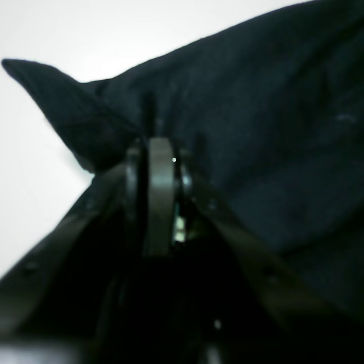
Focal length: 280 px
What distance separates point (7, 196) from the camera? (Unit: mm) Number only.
202
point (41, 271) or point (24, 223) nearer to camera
point (41, 271)
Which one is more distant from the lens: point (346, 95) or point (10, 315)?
point (346, 95)
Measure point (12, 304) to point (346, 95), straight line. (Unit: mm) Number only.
227
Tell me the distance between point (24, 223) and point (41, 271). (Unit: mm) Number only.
168
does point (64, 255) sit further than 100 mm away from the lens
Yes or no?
no
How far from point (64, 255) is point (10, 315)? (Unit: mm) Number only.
17
